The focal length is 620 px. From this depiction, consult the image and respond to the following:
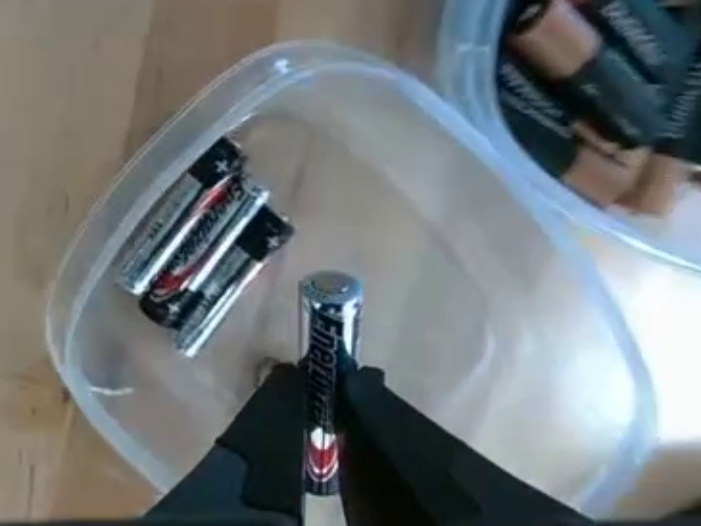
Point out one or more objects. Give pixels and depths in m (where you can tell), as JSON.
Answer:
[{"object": "clear tub", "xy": [502, 358]}, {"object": "AA battery", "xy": [327, 334], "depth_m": 0.102}]

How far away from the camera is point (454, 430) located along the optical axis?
212 mm

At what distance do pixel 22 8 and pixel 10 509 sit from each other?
0.424 ft

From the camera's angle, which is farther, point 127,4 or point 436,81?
point 436,81

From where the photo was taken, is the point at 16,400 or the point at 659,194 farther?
the point at 659,194

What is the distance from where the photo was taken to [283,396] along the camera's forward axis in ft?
0.296

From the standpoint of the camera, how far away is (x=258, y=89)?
152 millimetres

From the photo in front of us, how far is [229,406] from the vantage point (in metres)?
0.176

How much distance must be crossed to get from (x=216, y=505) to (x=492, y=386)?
165 millimetres

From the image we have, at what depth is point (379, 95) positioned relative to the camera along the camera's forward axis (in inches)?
6.50

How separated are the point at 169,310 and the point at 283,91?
0.200ft

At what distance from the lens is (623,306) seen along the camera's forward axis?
22.2cm

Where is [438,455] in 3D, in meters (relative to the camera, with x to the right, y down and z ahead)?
(0.010, 0.022, 0.073)

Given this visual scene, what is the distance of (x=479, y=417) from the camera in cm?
21.4

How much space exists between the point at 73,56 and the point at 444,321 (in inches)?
4.97

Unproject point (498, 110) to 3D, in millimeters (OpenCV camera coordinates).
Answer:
(36, -37, 160)

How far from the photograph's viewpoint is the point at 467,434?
0.214 meters

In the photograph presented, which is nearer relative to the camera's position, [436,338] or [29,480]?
[29,480]
